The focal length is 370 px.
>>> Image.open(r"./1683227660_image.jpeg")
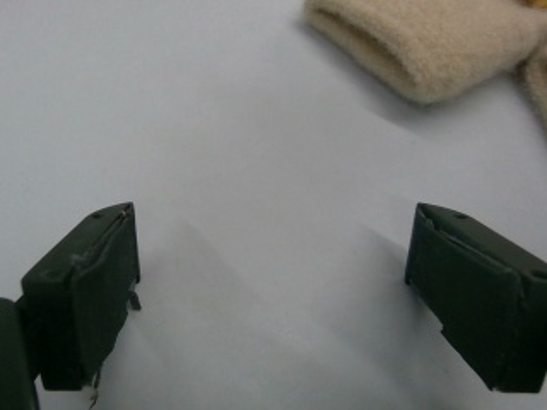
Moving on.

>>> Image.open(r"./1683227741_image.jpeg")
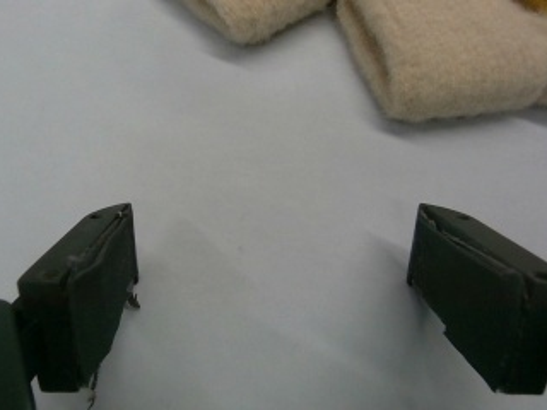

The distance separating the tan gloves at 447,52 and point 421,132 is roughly 27 millimeters.
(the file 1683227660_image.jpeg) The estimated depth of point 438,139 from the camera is 135 millimeters.
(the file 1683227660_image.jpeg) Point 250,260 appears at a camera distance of 109 millimeters.
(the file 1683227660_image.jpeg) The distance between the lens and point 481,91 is 147 millimeters.
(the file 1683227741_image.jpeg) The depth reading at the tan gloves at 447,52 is 126 millimeters.
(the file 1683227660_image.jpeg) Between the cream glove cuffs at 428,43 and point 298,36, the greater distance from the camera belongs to point 298,36.
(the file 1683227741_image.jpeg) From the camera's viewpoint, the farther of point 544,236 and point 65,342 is point 544,236.
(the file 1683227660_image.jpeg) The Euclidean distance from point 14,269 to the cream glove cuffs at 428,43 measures 146 millimeters.
